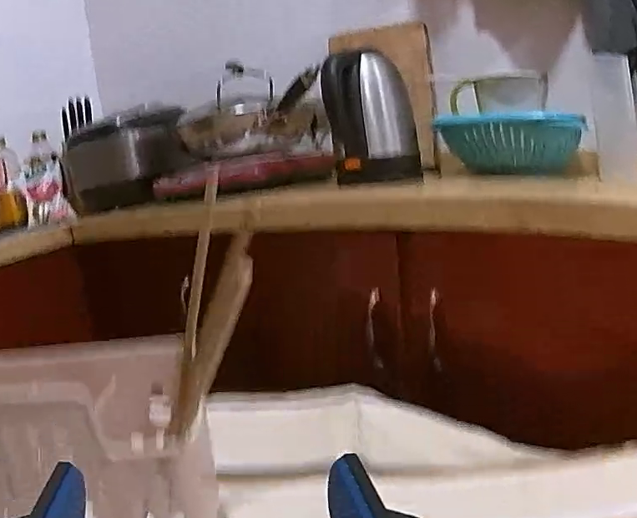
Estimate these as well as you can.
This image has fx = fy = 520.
Operator: Is the surface at (27,104) less than 81 inches out from the lens? Reply YES or NO.
Robot: YES
Operator: distance camera the surface at (508,67)
Answer in inches.
Robot: 40.0 inches
Operator: Depth to the surface at (560,357), please. Answer in inches.
Robot: 21.9 inches
Operator: Let me know the depth of the surface at (304,47). Answer in inches.
Robot: 49.3 inches
Operator: Between the surface at (492,280) and the surface at (69,375), which is at greater depth?
Robot: the surface at (492,280)
Operator: Could you tell me how far apart the surface at (27,104) and the surface at (508,67) really are? Answer in inches.
Robot: 55.7 inches
